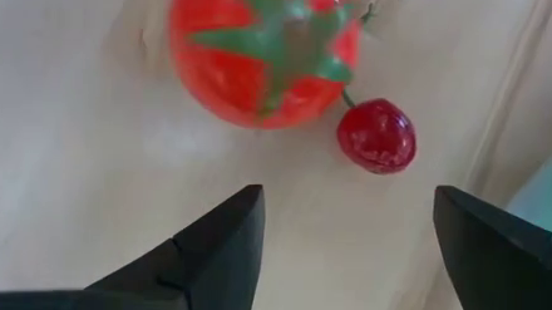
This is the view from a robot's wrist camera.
Q: Could you estimate how far the red tomato is from the camera?
Options: 49 millimetres | 24 millimetres | 101 millimetres
A: 101 millimetres
Q: I'm aiming for the red tomato: left or right from here?
Options: right | left
A: left
